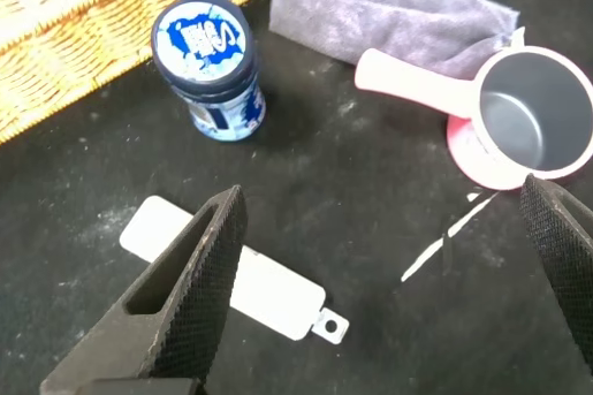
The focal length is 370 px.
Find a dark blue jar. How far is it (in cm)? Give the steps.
Location: (205, 59)
Edge pixels: (165, 78), (257, 62)
Size in pixels = sqrt((257 - 165)^2 + (78 - 62)^2) = 93 px
True size ≈ 4.4 cm
Depth = focal length * true size / size in pixels = 370 * 4.4 / 93 = 17.5 cm
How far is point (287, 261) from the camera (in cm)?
24.5
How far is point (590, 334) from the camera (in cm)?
8.8
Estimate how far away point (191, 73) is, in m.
0.176
